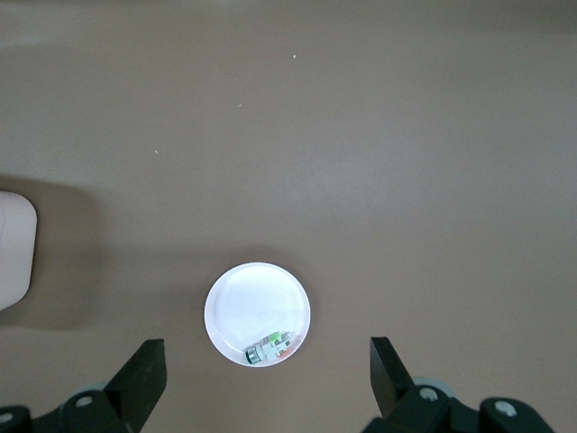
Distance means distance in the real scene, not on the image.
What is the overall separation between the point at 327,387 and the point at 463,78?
612mm

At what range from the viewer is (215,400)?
628 mm

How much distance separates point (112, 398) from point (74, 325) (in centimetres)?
61.7

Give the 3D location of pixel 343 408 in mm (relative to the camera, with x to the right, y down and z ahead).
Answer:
(98, 348, 635)

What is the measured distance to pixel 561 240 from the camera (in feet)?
2.086

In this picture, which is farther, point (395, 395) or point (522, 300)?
point (522, 300)

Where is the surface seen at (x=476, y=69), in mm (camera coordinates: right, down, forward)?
(335, -269, 623)

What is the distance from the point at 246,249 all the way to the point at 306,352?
0.709 ft

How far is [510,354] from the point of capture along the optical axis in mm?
640

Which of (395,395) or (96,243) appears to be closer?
(395,395)

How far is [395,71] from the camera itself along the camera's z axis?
620 mm

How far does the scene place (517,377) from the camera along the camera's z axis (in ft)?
2.105

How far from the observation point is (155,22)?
1.991 ft

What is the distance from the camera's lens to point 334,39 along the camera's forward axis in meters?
0.615

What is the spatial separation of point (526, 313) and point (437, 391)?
0.672 m

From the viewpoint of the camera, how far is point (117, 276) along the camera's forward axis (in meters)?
0.618

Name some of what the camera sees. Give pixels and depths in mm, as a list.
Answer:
- small green-and-white component (270, 346): 598 mm
- white plate (243, 302): 620 mm
